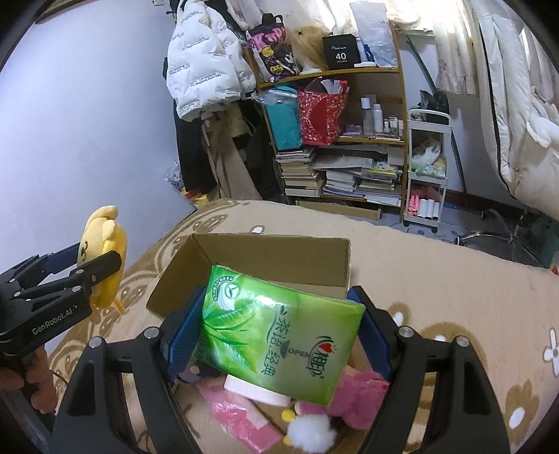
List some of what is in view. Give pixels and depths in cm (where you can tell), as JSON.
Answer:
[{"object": "box", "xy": [265, 258], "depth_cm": 32.0}, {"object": "green tissue pack", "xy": [280, 335], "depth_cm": 8.3}, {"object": "pink plush", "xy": [356, 394], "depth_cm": 17.1}, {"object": "pink packet", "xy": [240, 419]}, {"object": "white pompom toy", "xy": [310, 433]}, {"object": "beige patterned blanket", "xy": [436, 265], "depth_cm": 30.8}]

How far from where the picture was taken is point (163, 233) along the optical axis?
1.275 meters

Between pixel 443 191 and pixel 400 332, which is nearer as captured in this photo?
pixel 400 332

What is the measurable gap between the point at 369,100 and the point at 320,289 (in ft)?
2.905

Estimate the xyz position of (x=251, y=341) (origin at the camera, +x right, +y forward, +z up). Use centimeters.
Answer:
(-1.2, 8.5, -4.8)

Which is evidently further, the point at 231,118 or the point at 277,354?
the point at 231,118

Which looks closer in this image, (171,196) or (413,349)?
(413,349)

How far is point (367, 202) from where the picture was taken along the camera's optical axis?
3.383 ft

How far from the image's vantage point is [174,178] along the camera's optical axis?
1.150 meters

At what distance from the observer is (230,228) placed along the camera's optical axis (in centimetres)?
52.9

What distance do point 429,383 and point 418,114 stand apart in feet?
2.932

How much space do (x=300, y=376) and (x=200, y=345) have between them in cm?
5.0

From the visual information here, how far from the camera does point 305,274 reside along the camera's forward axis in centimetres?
32.0

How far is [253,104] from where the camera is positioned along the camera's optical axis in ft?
3.610

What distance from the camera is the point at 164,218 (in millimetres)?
1255

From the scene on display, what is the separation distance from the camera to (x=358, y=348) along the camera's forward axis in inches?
9.76

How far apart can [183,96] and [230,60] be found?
25.6 cm

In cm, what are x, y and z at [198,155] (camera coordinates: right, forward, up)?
(-43.7, 105.7, 41.0)
